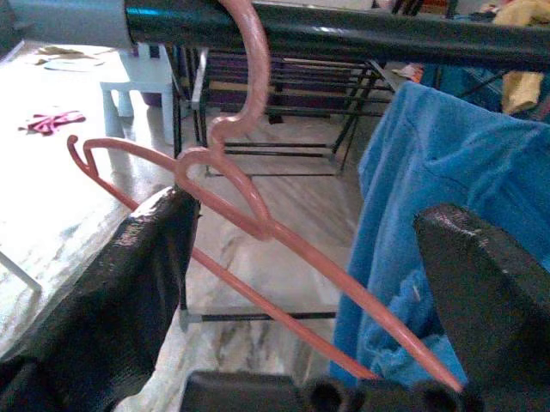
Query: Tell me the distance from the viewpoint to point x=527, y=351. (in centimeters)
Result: I'd say 6.2 centimeters.
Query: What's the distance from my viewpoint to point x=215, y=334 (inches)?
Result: Around 34.8 inches.
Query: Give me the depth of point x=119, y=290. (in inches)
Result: Approximately 2.4 inches.
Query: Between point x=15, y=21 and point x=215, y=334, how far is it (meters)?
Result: About 0.876 meters.
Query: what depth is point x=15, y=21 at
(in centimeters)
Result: That's 10.5 centimeters.
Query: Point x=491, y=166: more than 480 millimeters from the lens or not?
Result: No.
